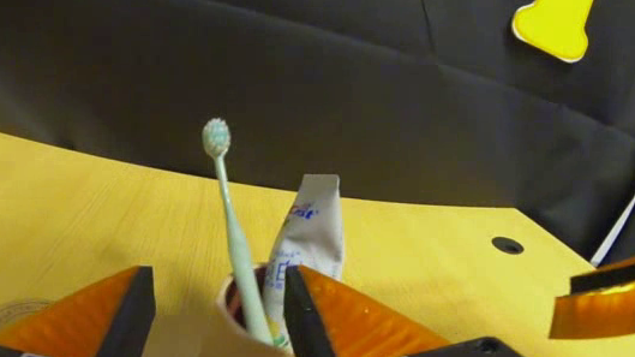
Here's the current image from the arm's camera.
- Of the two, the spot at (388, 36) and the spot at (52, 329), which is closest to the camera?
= spot at (52, 329)
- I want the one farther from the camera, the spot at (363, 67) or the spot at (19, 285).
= spot at (363, 67)
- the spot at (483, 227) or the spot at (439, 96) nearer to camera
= spot at (439, 96)
